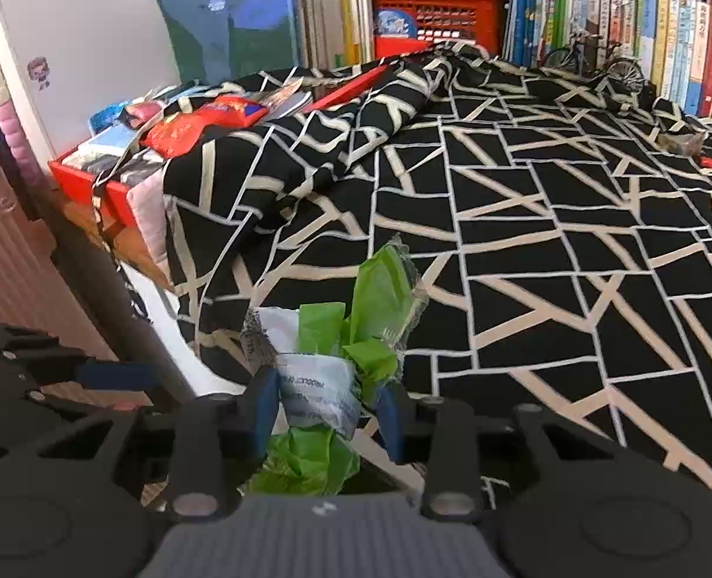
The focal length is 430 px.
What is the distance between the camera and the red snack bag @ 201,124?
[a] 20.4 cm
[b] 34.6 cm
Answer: b
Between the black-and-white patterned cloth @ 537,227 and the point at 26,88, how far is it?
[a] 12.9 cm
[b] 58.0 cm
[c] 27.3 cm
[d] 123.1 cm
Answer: b
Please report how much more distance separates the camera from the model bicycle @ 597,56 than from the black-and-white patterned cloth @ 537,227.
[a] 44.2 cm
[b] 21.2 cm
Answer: b
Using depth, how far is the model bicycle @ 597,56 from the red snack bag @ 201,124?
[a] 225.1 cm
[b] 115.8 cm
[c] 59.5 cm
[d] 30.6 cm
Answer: c
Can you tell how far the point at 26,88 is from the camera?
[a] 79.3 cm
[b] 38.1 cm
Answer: b
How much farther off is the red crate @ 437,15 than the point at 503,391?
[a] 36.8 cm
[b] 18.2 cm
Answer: a
